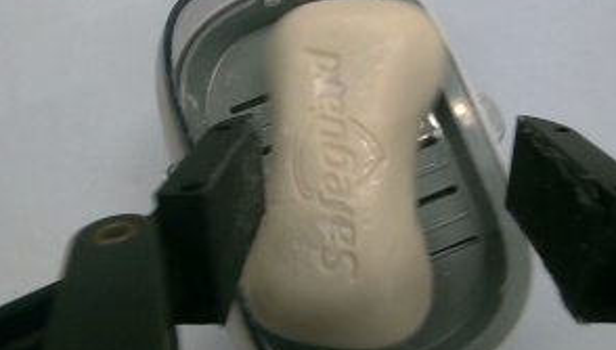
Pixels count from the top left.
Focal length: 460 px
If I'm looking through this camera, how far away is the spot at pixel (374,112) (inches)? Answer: That's 4.0 inches.
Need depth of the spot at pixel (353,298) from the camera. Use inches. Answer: I'd estimate 4.2 inches.
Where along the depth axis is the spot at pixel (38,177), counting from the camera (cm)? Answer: Its depth is about 17.5 centimeters.
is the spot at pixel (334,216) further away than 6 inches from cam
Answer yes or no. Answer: no
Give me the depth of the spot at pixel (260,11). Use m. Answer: 0.137 meters from the camera.
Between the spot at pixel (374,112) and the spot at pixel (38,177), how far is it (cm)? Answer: Approximately 13.4 centimeters.
